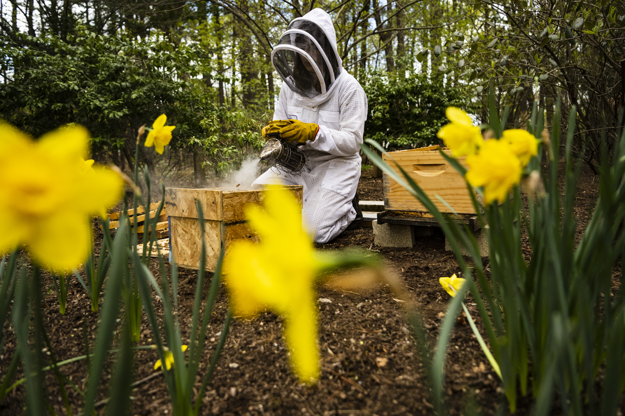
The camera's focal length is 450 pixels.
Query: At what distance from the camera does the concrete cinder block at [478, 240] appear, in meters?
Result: The concrete cinder block at [478, 240] appears at a camera distance of 2.08 metres.
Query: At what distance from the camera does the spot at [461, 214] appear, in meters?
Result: The spot at [461, 214] appears at a camera distance of 2.03 metres.
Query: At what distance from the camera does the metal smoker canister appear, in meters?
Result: The metal smoker canister appears at a camera distance of 2.44 metres.
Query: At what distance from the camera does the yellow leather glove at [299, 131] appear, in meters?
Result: The yellow leather glove at [299, 131] appears at a camera distance of 2.32 metres.
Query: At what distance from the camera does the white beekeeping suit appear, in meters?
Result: The white beekeeping suit appears at a camera distance of 2.63 metres.
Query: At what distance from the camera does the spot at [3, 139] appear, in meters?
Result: The spot at [3, 139] appears at a camera distance of 0.58 metres.
